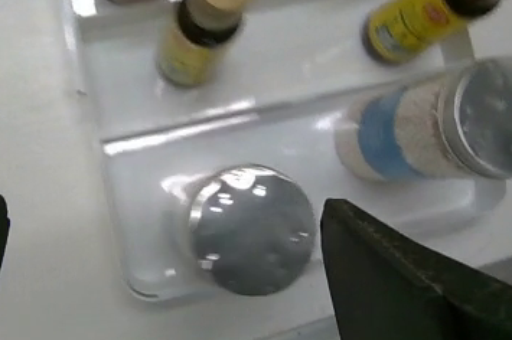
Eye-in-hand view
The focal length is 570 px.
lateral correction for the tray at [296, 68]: Right.
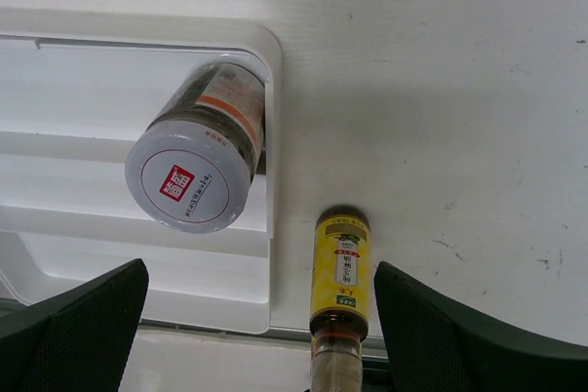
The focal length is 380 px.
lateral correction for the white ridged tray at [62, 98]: Left.
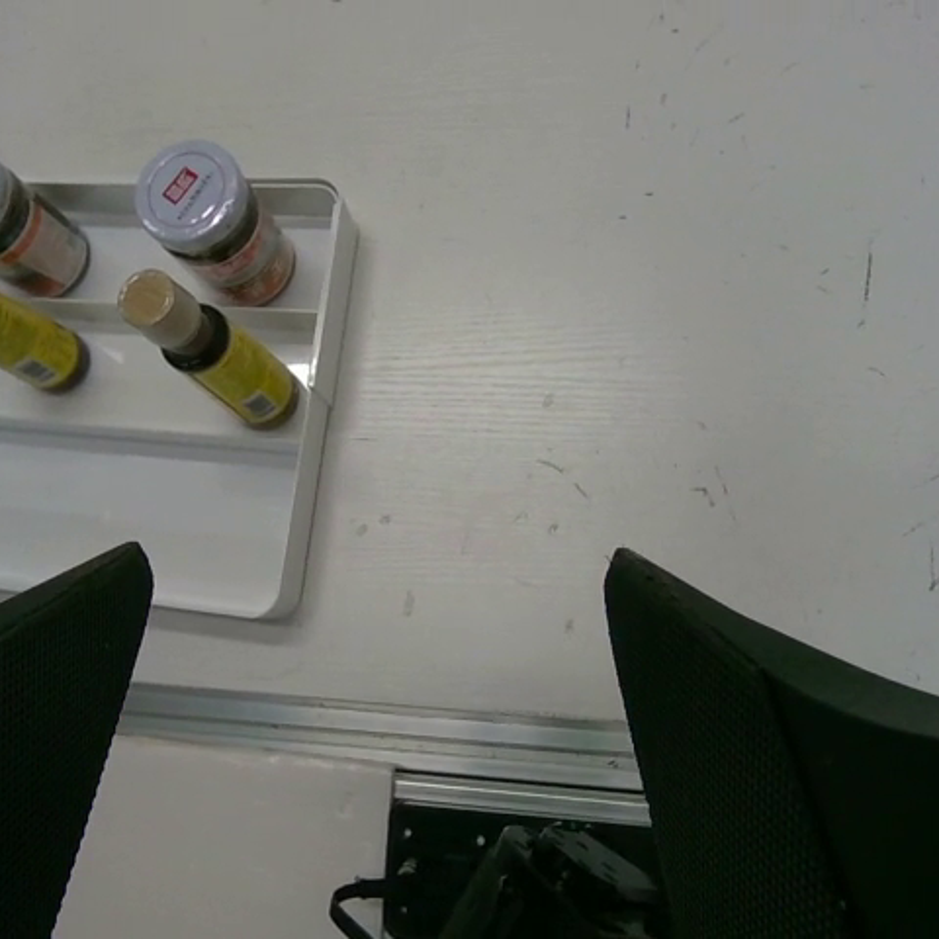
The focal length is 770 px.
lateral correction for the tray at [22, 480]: Left.
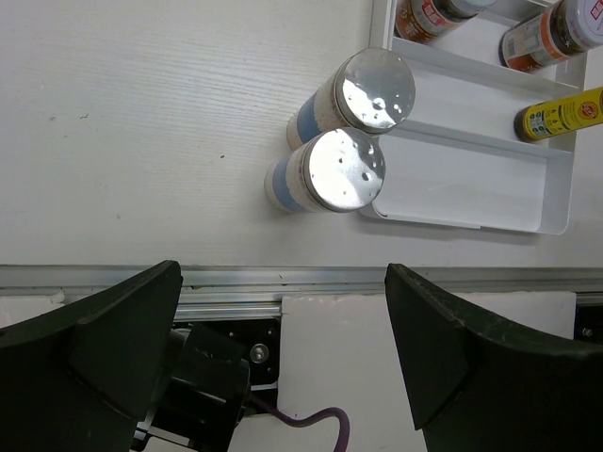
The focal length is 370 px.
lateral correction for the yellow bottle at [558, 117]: Right.
